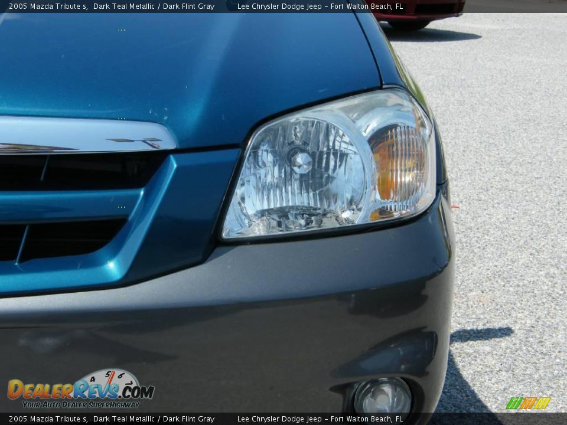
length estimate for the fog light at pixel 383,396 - 0.3 ft
